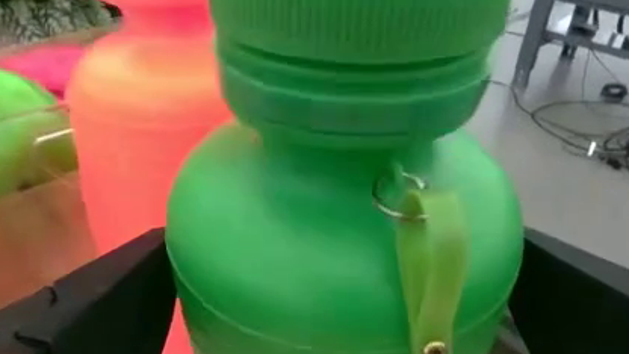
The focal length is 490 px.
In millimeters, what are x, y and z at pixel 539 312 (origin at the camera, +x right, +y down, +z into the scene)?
(42, 25, 94)

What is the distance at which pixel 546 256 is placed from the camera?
91 mm

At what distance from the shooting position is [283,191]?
0.076m

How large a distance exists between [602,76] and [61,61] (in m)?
2.744

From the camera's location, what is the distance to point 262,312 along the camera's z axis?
0.238ft

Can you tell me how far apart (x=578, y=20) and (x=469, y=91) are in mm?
2739

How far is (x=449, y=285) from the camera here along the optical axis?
6.7cm

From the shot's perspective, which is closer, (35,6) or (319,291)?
(319,291)

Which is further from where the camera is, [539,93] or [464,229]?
[539,93]

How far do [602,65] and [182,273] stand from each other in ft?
9.903

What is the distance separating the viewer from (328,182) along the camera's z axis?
7.5 cm

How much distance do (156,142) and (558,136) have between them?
84.56 inches

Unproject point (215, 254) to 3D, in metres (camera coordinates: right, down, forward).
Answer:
(-0.016, 0.012, 0.078)

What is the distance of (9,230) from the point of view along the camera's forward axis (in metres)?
0.207

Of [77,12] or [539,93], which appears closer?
[77,12]

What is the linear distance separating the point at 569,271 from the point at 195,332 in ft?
0.217

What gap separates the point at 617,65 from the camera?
2620mm

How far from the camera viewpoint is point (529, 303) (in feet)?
0.316

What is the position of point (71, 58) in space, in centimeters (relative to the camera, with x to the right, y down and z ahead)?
(-16.0, -7.8, 31.2)

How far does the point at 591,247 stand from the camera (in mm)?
1492

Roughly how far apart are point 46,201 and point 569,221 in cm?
166.0

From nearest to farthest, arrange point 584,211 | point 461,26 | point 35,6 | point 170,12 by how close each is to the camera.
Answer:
point 461,26 < point 170,12 < point 35,6 < point 584,211

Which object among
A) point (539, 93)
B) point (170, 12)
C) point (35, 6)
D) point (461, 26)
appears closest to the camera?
point (461, 26)
